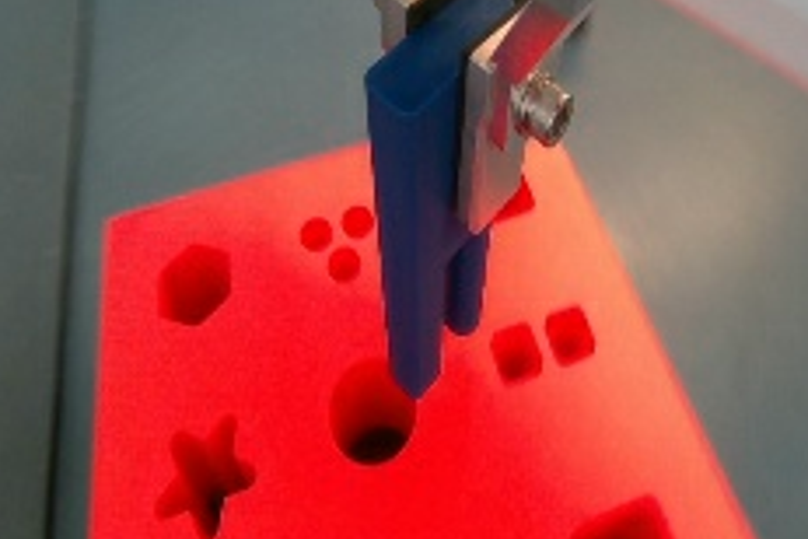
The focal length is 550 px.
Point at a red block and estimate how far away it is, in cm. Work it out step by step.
Position in the image: (274, 516)
Edge pixels: (99, 434), (701, 434)
Apparent span = 701 - 99 = 602 px
True span: about 23.7 cm
Depth = focal length * true span / apparent span = 550 * 23.7 / 602 = 21.7 cm
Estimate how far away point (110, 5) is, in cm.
43.3
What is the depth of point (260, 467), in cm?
20.9
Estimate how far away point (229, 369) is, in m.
0.228
